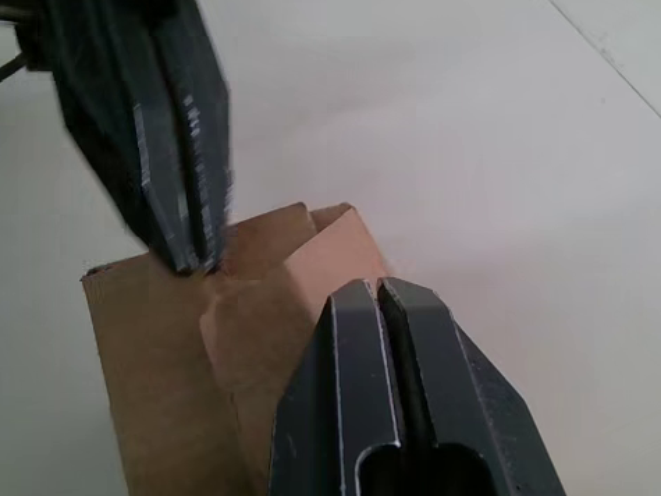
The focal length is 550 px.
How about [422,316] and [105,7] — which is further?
[105,7]

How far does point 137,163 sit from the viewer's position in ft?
0.323

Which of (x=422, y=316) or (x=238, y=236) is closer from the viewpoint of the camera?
(x=422, y=316)

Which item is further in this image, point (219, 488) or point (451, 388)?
point (219, 488)

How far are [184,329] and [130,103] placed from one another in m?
0.044

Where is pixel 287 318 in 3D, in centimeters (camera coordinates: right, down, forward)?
(-0.8, 1.4, 10.5)

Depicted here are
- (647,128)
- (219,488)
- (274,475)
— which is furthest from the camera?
(647,128)

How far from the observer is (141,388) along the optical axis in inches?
4.07

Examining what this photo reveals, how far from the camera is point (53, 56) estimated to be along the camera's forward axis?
0.365ft

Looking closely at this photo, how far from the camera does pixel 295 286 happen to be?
0.358 feet

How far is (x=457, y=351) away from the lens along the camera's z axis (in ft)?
0.231

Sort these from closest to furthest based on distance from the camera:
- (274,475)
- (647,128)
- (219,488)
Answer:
1. (274,475)
2. (219,488)
3. (647,128)

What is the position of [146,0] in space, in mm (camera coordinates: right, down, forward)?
(-38, -51, 114)

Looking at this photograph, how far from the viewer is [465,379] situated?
66 mm

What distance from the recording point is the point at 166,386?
0.102 m

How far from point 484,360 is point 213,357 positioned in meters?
0.053

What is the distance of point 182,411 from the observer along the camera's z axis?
0.100 metres

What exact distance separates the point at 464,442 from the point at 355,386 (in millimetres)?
14

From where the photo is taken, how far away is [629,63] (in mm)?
291

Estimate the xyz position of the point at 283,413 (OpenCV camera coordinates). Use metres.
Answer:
(-0.006, 0.020, 0.064)

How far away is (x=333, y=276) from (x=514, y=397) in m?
0.056

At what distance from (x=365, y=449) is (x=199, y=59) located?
0.300 ft
